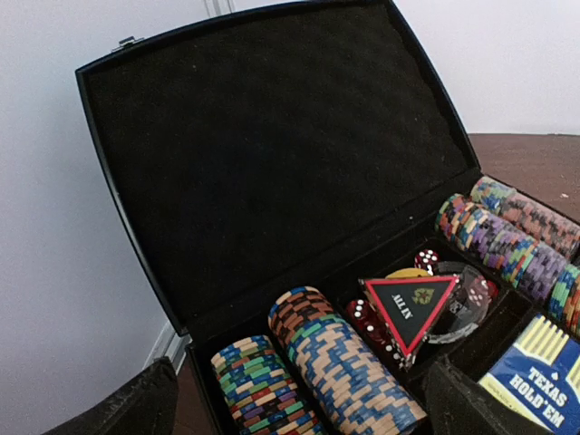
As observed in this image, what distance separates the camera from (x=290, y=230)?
0.694 feet

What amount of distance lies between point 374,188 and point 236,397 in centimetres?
17.7

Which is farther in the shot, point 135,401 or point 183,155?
point 183,155

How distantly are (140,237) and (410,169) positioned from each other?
0.701ft

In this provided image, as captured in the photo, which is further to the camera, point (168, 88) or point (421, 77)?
point (421, 77)

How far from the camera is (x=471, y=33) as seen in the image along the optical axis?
32.3 cm

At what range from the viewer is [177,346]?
0.266 m

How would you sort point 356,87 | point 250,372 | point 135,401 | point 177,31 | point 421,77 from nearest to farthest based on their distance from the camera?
point 135,401, point 250,372, point 177,31, point 356,87, point 421,77

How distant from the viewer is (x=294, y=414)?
0.408 ft

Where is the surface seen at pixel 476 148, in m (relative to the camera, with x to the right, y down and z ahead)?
(0.245, -0.108, 0.363)

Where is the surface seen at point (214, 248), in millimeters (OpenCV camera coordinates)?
(-56, 15, 196)

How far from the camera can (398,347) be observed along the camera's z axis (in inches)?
5.92

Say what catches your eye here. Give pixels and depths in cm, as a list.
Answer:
- case [272,136]: 21.2 cm

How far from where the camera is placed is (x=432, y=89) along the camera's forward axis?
0.255m

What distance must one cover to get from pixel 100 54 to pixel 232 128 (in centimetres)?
14.8

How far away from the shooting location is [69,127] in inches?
7.03

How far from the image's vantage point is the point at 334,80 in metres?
0.229

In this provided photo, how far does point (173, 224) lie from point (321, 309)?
4.26 inches
